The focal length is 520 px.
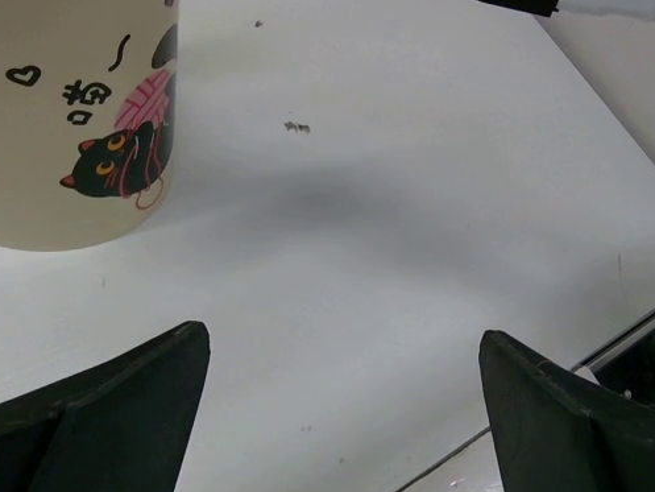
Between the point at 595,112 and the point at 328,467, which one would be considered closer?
the point at 328,467

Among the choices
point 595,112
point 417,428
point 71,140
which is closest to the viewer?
point 71,140

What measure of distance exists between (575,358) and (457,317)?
0.15 m

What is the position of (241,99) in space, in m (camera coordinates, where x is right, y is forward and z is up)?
(-0.095, 0.600, 0.164)

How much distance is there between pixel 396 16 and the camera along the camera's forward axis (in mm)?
775

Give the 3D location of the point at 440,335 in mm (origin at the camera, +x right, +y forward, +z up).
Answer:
(116, 518, -92)

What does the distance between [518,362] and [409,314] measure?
41.5cm

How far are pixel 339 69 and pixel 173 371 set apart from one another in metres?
0.61

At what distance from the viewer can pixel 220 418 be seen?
418 mm

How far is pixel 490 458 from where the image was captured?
0.46 metres

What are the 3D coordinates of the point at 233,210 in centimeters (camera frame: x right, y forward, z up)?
(-9.2, 52.2, 3.4)

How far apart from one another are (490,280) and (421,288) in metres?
0.09

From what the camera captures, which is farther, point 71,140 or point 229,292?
point 229,292

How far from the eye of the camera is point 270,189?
54.9 centimetres

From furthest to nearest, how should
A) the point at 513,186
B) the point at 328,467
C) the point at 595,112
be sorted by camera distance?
the point at 595,112 > the point at 513,186 > the point at 328,467

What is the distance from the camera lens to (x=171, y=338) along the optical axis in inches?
5.14

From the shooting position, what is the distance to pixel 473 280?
567 millimetres

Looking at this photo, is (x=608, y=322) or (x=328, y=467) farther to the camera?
(x=608, y=322)

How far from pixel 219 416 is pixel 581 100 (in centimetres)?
74.0

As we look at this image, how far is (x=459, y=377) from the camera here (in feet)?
1.64

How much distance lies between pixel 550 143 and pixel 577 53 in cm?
25.4

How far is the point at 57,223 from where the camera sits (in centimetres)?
41.4

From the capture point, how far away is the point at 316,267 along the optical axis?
51.7cm
